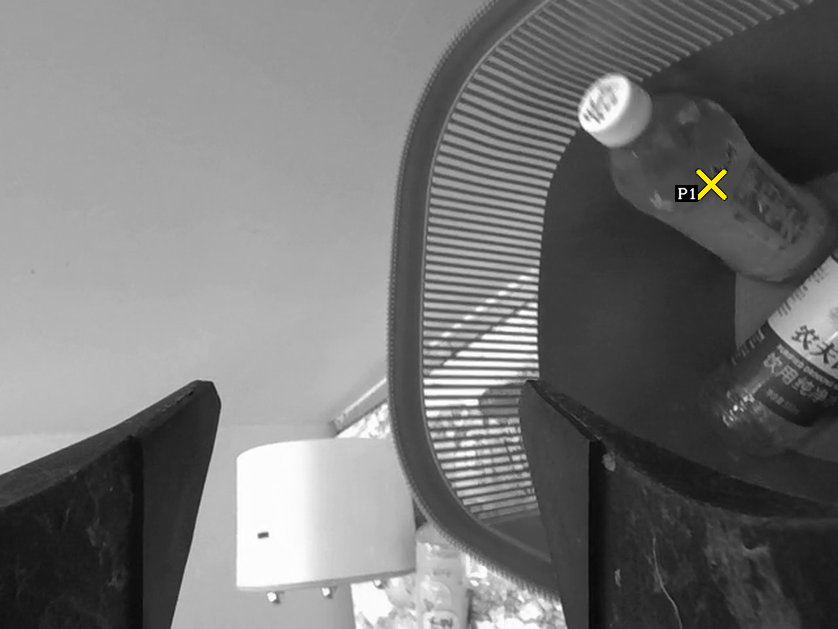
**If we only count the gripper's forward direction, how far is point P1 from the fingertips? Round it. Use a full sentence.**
The gripper's remaining advance to be level with point P1 is 16 cm.

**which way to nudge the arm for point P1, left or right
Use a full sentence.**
Compared with the jaws, point P1 is off to the right.

